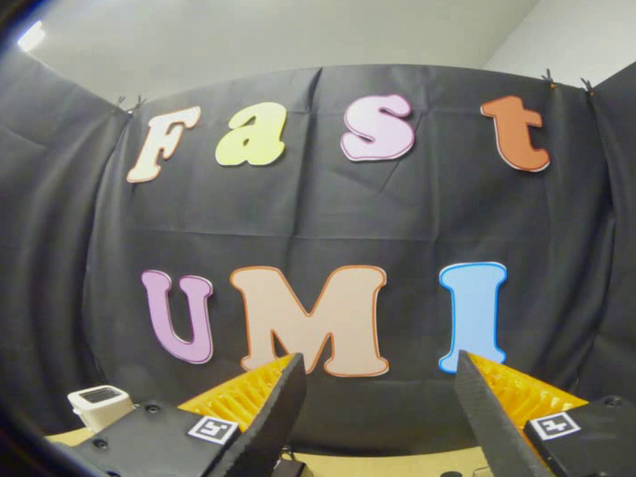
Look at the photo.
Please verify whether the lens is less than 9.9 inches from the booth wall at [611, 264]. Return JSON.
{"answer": false}
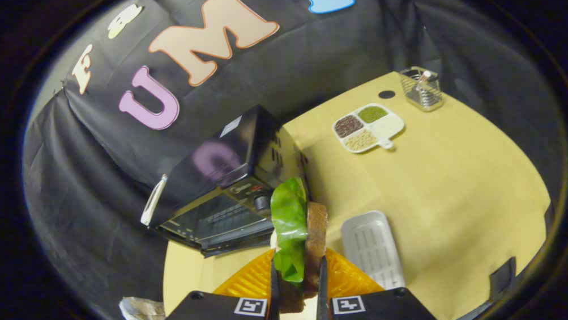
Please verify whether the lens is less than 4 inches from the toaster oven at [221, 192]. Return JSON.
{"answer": false}
